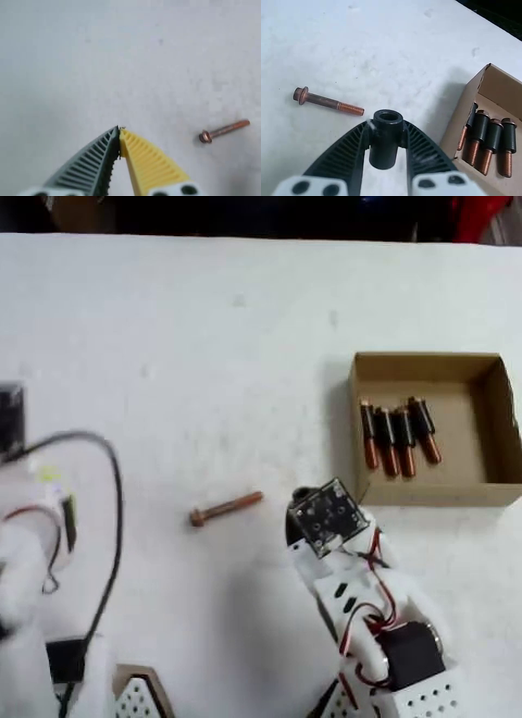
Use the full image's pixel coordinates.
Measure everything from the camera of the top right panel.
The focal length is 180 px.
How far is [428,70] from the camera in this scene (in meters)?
0.272

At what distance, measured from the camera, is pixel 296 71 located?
0.220 metres

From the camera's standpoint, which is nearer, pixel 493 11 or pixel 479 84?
pixel 479 84

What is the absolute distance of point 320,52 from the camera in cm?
24.2

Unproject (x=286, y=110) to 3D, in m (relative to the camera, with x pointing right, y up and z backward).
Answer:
(-0.115, -0.012, -0.194)

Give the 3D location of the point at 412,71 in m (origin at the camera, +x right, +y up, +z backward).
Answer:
(0.024, 0.039, -0.264)

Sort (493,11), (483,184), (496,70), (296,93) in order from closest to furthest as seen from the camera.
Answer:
(483,184), (296,93), (496,70), (493,11)

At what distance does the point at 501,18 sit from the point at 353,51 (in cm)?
49.8

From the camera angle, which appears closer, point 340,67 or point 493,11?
point 340,67

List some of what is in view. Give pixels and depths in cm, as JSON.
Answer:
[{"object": "upright black sleeve", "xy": [385, 143], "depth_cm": 12.3}]

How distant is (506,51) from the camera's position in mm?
346

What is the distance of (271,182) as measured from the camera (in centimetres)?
15.9

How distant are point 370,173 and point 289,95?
121mm

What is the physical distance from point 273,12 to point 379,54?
0.160m

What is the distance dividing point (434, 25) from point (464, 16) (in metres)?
0.086

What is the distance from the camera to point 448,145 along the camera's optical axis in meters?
0.187

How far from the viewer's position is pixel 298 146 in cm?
17.9

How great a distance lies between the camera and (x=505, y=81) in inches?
9.35
